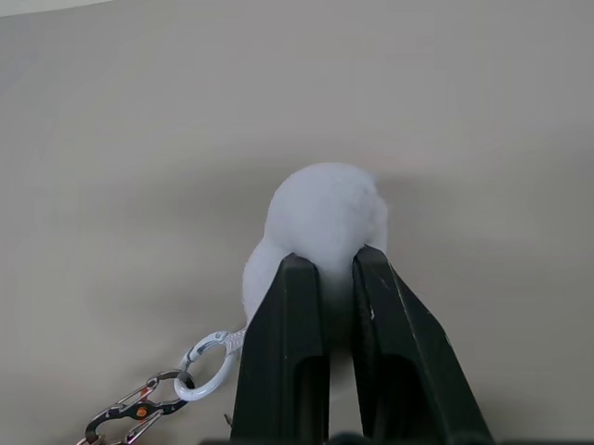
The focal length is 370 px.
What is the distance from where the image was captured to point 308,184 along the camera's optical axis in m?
0.088

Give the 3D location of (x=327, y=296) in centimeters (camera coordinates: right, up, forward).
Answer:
(0.8, -1.6, 8.0)

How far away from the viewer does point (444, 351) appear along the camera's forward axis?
2.46 inches

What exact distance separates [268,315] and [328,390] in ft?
0.058

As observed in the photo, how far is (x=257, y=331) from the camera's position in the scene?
0.219ft

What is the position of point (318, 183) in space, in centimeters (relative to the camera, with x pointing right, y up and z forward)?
(0.6, 0.9, 8.7)

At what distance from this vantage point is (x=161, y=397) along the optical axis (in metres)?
0.120

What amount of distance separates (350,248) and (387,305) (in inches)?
0.66

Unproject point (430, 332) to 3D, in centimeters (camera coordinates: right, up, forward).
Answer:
(2.5, -2.0, 6.5)

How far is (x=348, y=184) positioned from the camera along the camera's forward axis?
88mm

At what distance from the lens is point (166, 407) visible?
11.6 centimetres

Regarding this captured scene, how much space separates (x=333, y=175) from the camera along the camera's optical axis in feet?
0.291

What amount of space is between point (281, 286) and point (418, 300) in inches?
1.04

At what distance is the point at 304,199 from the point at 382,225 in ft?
0.077

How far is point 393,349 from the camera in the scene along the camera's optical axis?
0.203 feet

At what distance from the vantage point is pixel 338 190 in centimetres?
8.6

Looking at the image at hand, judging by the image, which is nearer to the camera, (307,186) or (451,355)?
(451,355)

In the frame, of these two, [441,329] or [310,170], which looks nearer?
[441,329]
